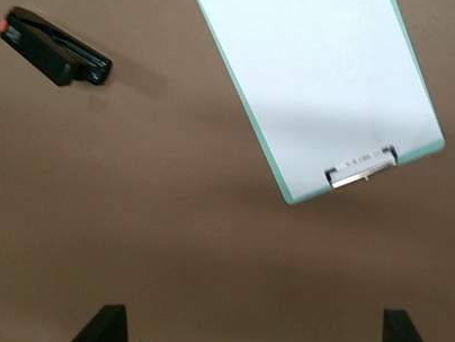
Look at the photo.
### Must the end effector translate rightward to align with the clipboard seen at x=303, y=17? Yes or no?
yes

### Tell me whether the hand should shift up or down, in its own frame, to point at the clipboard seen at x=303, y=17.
up

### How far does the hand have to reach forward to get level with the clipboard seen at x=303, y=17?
around 392 mm

